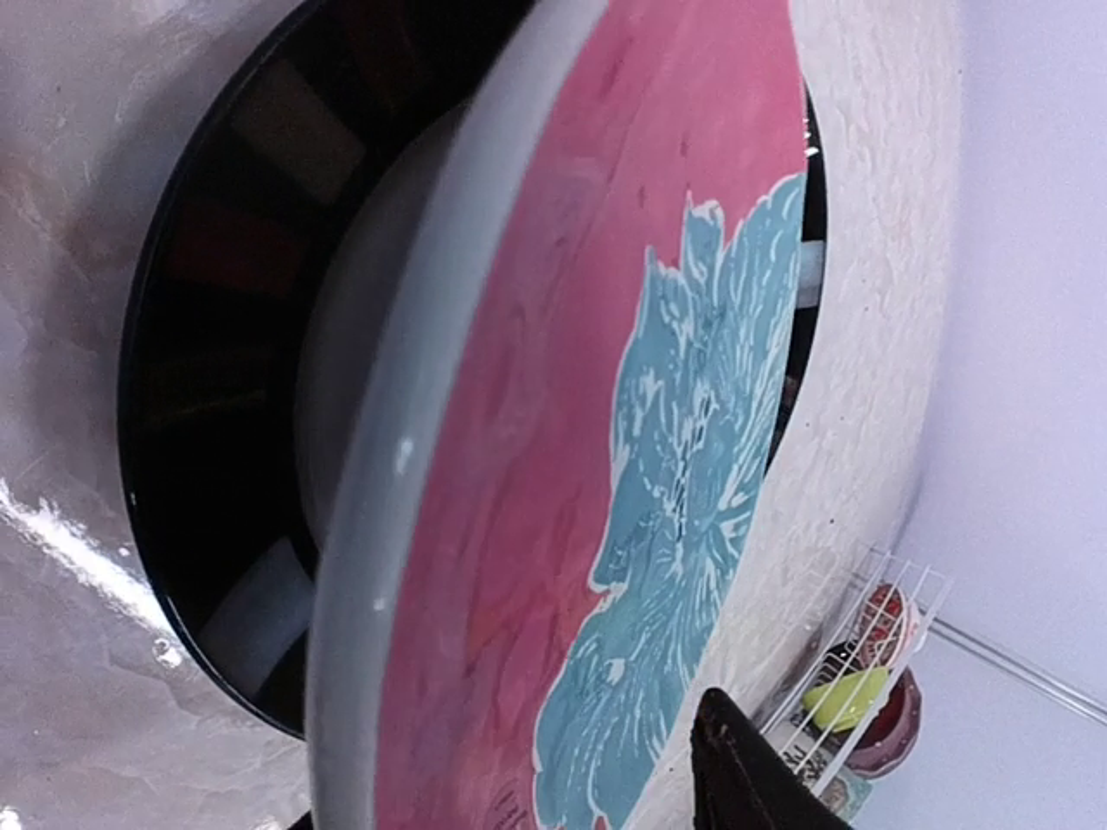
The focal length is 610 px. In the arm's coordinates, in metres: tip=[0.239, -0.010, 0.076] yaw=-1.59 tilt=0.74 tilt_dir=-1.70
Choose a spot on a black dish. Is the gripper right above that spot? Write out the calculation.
Black dish: pixel (198, 450)
Spot straight below the gripper: (357, 519)
Error right in the picture ~ -0.032 m
Error up in the picture ~ 0.047 m
Picture right, in the arm's axes = (cos(yaw), sin(yaw)) = (cos(-1.59), sin(-1.59)) = (-0.019, -1.000)
Picture up, in the arm's axes = (-sin(yaw), cos(yaw)) = (1.000, -0.019)
Move = error right * picture right + error up * picture up = -0.032 * (-0.019, -1.000) + 0.047 * (1.000, -0.019) = (0.048, 0.031) m
Goal = tip + move = (0.239, -0.010) + (0.048, 0.031) = (0.287, 0.021) m
Distance to move = sqrt(0.048**2 + 0.031**2) = 0.057 m
Lined up (within 0.02 m)? 0.057 >= 0.02, so no
